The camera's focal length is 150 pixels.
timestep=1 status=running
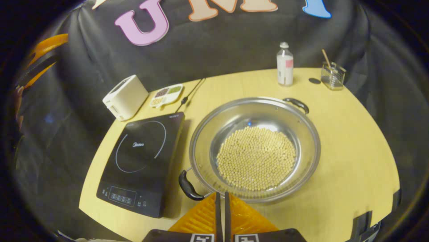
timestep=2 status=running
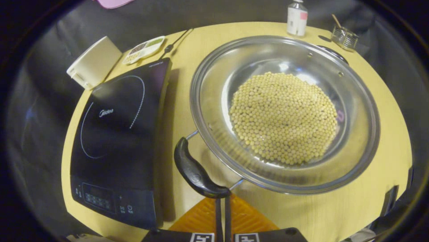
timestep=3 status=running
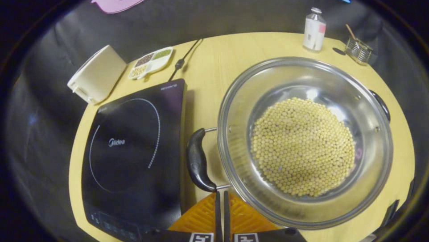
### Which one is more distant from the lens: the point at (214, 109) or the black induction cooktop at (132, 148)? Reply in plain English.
The point at (214, 109) is more distant.

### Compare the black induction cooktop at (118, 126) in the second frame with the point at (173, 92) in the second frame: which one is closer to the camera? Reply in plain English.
The black induction cooktop at (118, 126) in the second frame is nearer the lens.

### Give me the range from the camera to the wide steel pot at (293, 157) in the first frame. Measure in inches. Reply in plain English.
Somewhere near 11.2 inches.

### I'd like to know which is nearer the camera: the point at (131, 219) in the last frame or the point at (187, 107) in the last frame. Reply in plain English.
The point at (131, 219) in the last frame, by the look of it.

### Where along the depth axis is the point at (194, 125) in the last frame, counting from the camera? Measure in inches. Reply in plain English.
Looks like 10.3 inches.

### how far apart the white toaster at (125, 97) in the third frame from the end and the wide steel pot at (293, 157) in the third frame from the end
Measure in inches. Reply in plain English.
Somewhere around 26.2 inches.

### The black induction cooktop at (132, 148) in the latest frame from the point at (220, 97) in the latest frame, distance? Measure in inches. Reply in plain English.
Straight line: 7.7 inches.

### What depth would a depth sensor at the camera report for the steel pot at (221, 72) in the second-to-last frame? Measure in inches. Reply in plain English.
Somewhere near 9.0 inches.

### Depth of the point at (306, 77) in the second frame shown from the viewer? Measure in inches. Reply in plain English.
9.0 inches or so.

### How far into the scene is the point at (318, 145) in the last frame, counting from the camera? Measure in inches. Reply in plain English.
Approximately 7.4 inches.

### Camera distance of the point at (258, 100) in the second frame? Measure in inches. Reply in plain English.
Roughly 9.4 inches.

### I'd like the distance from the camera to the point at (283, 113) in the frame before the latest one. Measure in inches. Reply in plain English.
Around 8.5 inches.

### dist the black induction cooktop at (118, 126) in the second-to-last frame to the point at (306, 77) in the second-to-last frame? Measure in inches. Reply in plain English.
I'd say 14.0 inches.

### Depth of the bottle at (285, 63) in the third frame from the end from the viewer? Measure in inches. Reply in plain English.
It's 16.8 inches away.

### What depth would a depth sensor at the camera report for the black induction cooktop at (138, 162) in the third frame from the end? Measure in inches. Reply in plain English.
I'd say 12.9 inches.

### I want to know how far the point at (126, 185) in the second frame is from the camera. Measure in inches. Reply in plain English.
Estimated at 5.9 inches.

